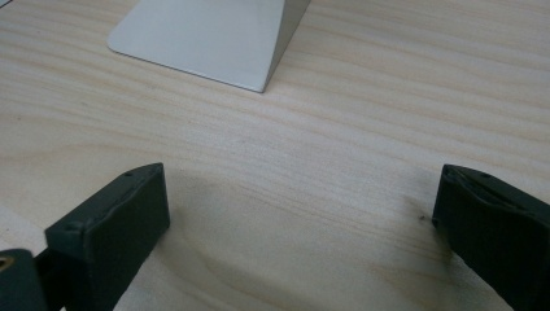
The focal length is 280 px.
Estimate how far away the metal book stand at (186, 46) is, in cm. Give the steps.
Real size ≈ 8.7 cm
Edges: (109, 46), (286, 46)
Size in pixels = 286 - 109 = 177 px
Depth = focal length × real size / size in pixels = 280 × 8.7 / 177 = 13.8 cm
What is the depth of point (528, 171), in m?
0.109
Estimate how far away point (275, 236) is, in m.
0.098
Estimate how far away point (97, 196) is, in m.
0.064
